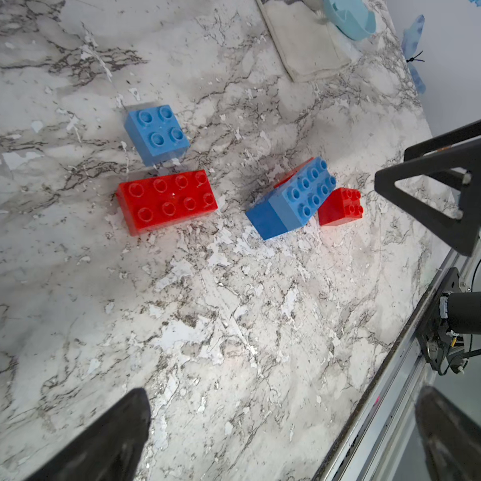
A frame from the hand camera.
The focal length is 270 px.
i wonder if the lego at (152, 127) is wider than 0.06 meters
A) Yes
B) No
B
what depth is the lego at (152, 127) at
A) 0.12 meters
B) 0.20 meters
B
